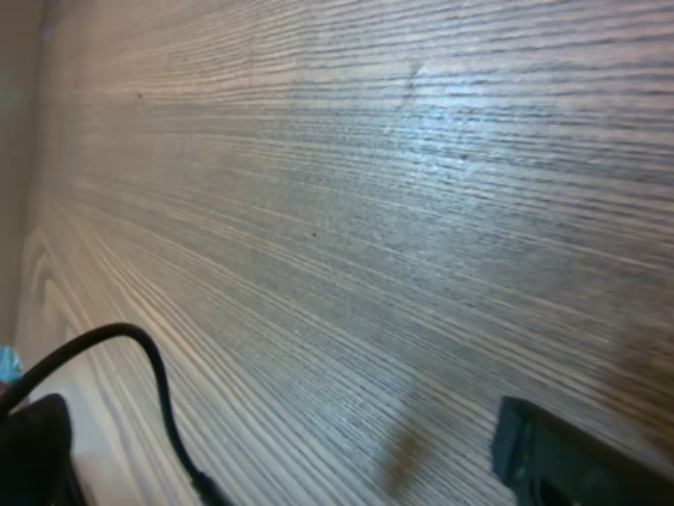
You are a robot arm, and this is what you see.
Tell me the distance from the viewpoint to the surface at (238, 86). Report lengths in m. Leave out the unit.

0.226

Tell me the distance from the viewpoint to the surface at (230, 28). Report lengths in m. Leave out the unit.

0.233

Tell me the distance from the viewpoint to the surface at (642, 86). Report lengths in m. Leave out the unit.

0.106

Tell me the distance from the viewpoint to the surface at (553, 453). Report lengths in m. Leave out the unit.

0.080

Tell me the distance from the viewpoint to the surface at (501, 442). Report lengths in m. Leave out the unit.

0.098

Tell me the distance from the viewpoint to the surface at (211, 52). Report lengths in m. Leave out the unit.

0.247

